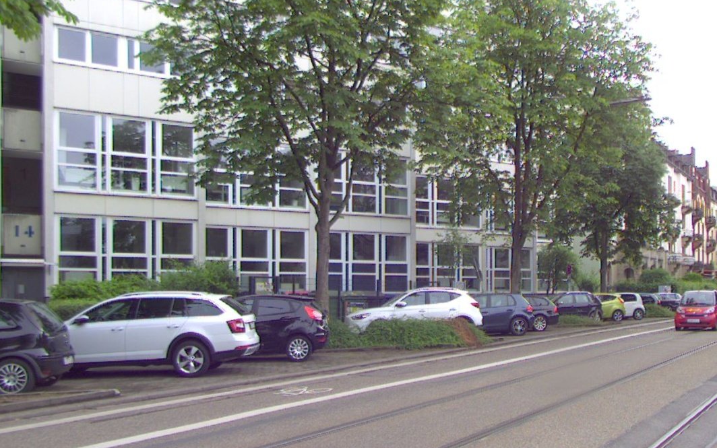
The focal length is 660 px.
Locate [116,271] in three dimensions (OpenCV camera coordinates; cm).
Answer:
(-854, 167, 2382)

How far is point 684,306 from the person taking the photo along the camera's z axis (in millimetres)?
25186

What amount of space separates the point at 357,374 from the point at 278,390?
6.09ft

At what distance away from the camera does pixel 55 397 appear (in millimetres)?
8823

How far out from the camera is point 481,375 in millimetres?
10582

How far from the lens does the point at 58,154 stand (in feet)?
86.9

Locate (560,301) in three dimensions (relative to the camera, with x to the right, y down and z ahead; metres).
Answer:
(7.88, 2.90, 25.44)

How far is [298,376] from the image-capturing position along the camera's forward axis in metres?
10.9

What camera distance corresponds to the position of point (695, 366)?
1138 centimetres

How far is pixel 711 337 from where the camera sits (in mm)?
17467

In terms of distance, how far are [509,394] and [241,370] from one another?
5.29 m

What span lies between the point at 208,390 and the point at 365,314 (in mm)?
10430

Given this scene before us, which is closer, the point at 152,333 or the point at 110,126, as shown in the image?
the point at 152,333

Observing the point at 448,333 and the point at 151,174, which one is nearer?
the point at 448,333

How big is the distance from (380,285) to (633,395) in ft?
80.2

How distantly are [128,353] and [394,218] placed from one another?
22174 mm

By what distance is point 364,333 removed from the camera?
17.6 metres

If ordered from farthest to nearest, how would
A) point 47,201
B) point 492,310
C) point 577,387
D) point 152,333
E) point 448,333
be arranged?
point 47,201 > point 492,310 > point 448,333 > point 152,333 > point 577,387

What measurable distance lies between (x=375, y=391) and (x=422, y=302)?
439 inches

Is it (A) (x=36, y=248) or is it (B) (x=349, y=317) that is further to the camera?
(A) (x=36, y=248)

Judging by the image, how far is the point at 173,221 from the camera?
30.5 metres

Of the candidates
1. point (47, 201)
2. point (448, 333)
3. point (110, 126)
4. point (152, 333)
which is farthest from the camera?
point (110, 126)

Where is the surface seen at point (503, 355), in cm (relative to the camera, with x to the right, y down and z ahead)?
(310, 268, 1382)
